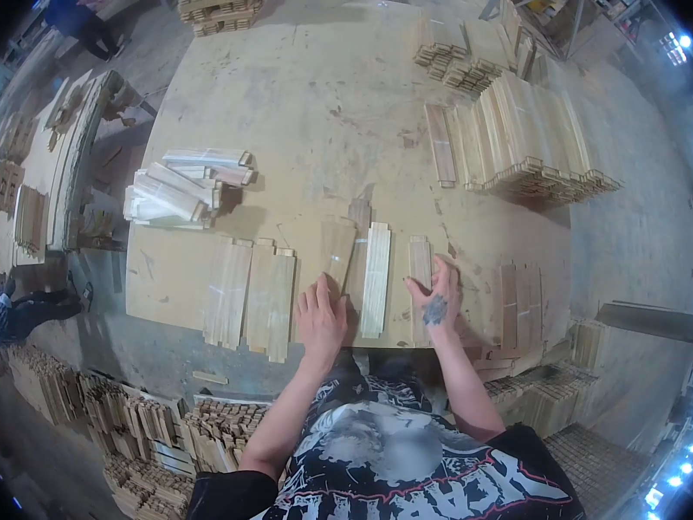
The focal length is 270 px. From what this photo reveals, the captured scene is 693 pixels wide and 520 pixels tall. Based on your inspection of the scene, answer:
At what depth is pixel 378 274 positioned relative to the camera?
0.551 m

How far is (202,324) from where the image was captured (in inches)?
20.66

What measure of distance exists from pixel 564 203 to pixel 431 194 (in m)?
0.469

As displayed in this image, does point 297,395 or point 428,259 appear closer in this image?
point 297,395

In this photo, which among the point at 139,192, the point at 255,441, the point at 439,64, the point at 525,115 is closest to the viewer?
the point at 255,441

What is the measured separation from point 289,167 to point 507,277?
579 mm

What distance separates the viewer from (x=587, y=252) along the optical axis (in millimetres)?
1513

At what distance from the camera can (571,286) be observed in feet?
4.660

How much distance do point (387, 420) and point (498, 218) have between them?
0.522m

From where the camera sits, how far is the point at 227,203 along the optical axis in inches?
21.50

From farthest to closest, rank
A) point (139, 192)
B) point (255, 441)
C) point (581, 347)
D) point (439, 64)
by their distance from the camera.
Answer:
1. point (581, 347)
2. point (439, 64)
3. point (139, 192)
4. point (255, 441)

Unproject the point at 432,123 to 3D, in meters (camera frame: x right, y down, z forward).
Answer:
(0.213, -0.341, 0.577)

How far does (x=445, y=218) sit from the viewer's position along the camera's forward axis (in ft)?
1.880

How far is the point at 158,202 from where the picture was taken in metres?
0.460

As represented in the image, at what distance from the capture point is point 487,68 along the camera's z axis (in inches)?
17.92

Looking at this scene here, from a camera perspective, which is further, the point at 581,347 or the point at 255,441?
the point at 581,347

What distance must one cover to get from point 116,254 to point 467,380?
6.264 feet

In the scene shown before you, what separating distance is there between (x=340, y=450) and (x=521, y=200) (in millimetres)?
684

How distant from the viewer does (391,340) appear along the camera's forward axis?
1.827 feet

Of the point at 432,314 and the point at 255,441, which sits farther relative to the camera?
the point at 432,314

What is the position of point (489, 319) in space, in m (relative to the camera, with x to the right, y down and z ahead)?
(0.346, 0.143, 0.570)

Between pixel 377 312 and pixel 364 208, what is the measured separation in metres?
0.221

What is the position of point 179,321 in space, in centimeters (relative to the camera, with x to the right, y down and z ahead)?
(-39.3, 14.3, 52.3)
